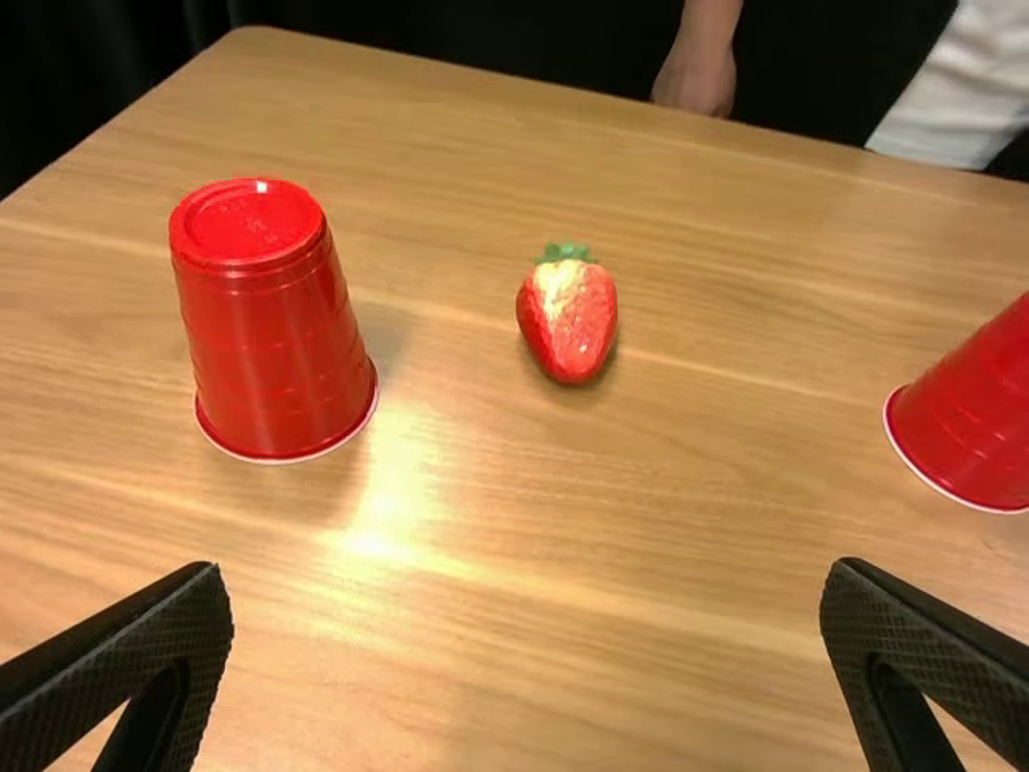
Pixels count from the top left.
Prompt: Teleop here, how wide is the strawberry so I can set the jaws?
(A) 1.4 inches (B) 2.3 inches
Response: (B) 2.3 inches

